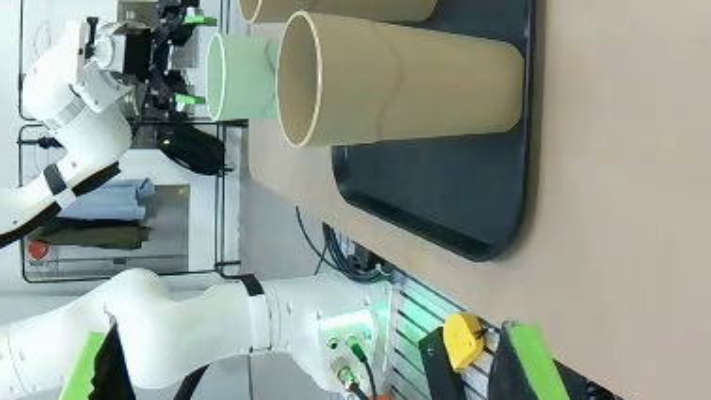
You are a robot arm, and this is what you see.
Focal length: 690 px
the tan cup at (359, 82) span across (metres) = 0.071
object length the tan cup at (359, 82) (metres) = 0.169
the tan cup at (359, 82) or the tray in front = tan cup
